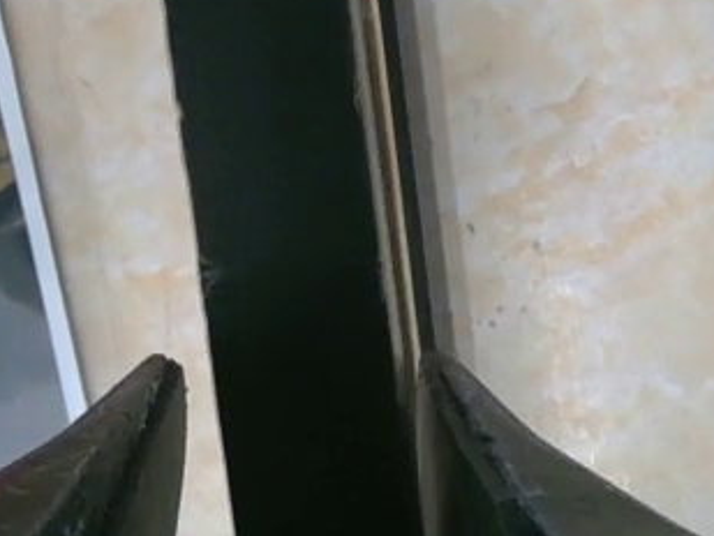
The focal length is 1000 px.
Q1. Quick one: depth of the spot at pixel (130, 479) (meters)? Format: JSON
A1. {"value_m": 0.099}

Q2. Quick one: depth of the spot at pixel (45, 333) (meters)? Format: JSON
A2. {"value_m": 0.519}

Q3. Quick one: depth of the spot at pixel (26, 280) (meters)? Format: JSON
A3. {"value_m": 0.519}

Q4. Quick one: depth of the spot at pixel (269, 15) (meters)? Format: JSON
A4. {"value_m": 0.119}

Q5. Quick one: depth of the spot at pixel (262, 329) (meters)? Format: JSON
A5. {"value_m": 0.125}

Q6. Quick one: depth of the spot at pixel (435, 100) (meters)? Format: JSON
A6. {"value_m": 0.431}

